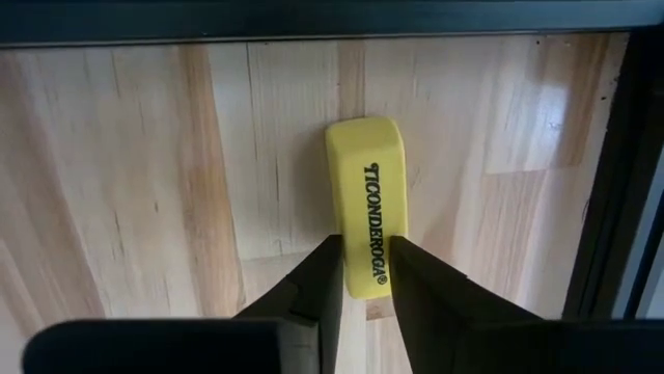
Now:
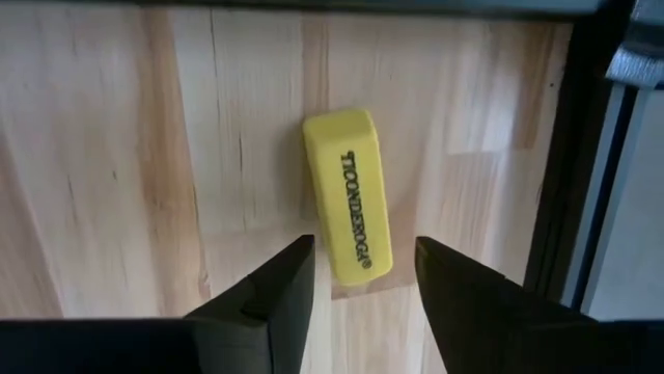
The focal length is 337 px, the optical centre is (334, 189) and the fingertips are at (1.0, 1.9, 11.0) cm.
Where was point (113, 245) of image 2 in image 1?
[157, 275]
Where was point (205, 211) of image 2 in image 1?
[243, 240]
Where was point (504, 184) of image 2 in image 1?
[548, 203]
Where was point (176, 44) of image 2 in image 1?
[213, 76]
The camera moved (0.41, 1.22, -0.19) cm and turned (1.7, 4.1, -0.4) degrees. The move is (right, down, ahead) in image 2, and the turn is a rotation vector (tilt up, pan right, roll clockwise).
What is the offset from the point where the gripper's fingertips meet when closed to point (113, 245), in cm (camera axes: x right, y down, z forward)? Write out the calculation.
Same point in image 1: (157, 275)
Lens distortion: small
With the camera's turn undone = (157, 275) rotated by (-1.7, -4.1, 0.4) degrees = (123, 288)
Parallax in y = 288 − 245 = 43 px
Pixels from centre = 288 − 189 = 99 px
Depth = (focal length × move down − pixels from centre × move ahead) ÷ parallax = (337 × 1.22 − 99 × (-0.19)) ÷ 43 = (411.14 − (-18.81)) ÷ 43 = 429.95 ÷ 43 = 10.0 cm
Right of the camera = (x − centre x) × depth ÷ focal length = (113 − 334) × 10.0 ÷ 337 = -6.6 cm
Down from the camera = (y − centre y) × depth ÷ focal length = (245 − 189) × 10.0 ÷ 337 = 1.7 cm
From the fingertips = (right, down, depth) − fingertips = (-6.6, 1.7, 10.0) − (1.0, 1.9, 11.0) = (-7.6, -0.2, -1.0) cm
Between the fingers? no
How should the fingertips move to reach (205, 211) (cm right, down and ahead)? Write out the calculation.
Same point in image 1: (243, 240)
Lens distortion: small
With the camera's turn undone = (243, 240) rotated by (-1.7, -4.1, 0.4) degrees = (216, 251)
Parallax in y = 251 − 211 = 40 px
Pixels from centre = 251 − 189 = 62 px
Depth = (focal length × move down − pixels from centre × move ahead) ÷ parallax = (337 × 1.22 − 62 × (-0.19)) ÷ 40 = (411.14 − (-11.78)) ÷ 40 = 422.92 ÷ 40 = 10.6 cm
Right of the camera = (x − centre x) × depth ÷ focal length = (205 − 334) × 10.6 ÷ 337 = -4.1 cm
Down from the camera = (y − centre y) × depth ÷ focal length = (211 − 189) × 10.6 ÷ 337 = 0.7 cm
From the fingertips = (right, down, depth) − fingertips = (-4.1, 0.7, 10.6) − (1.0, 1.9, 11.0) = (-5.1, -1.2, -0.4) cm
Between the fingers? no
